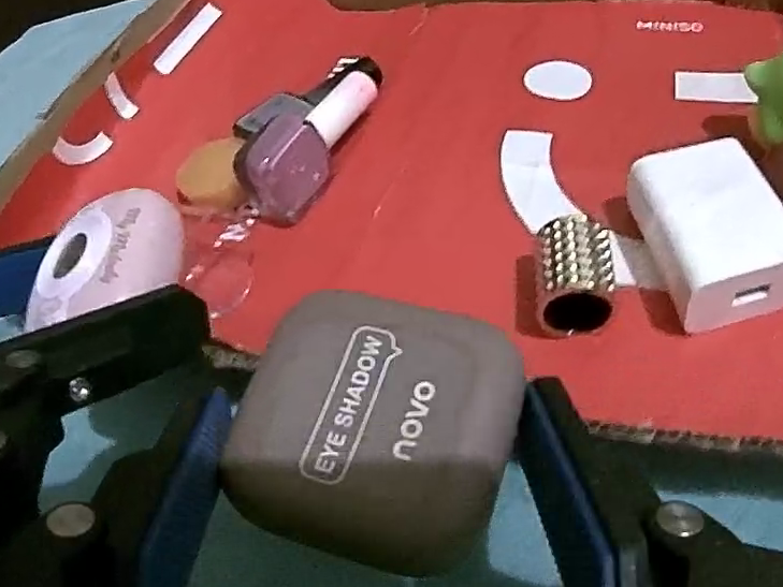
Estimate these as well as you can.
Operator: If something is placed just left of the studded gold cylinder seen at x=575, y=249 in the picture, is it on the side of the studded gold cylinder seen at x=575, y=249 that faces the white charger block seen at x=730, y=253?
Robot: No
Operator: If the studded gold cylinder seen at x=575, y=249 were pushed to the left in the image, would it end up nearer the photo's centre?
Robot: Yes
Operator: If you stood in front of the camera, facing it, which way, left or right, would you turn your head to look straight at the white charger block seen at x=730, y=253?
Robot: Left
